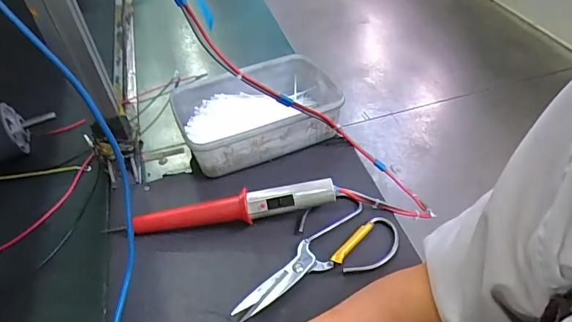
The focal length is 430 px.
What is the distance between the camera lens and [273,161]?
1.969 ft

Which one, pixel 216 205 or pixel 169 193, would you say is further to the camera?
pixel 169 193

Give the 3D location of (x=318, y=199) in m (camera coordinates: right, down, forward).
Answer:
(0.039, 0.046, 0.506)

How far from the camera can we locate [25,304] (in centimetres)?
47.6

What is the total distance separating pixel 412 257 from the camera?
0.474 meters

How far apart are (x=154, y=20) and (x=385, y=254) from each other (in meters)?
0.842

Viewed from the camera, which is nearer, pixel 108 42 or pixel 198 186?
pixel 198 186

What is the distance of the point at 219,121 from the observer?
65.1 cm

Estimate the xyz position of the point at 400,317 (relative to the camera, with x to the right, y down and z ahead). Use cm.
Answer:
(9.1, 12.4, 33.9)

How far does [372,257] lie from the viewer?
1.579 feet

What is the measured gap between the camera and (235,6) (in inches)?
48.78

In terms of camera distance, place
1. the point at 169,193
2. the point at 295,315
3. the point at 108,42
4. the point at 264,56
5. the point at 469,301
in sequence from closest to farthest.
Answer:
the point at 469,301 < the point at 295,315 < the point at 169,193 < the point at 108,42 < the point at 264,56

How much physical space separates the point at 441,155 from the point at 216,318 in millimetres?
1515

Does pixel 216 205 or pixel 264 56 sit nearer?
pixel 216 205

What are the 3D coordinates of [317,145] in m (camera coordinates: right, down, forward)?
(0.046, -0.023, 0.621)

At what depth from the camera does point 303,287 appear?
45.3 centimetres

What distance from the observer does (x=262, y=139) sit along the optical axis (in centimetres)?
57.1

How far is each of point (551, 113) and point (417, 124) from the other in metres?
1.778

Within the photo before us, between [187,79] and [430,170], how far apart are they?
1198 millimetres

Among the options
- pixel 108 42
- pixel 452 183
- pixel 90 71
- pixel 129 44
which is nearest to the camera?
pixel 90 71

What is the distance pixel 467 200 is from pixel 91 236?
4.787 ft

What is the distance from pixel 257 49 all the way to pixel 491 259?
1.171 meters

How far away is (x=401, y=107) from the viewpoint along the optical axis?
211.0cm
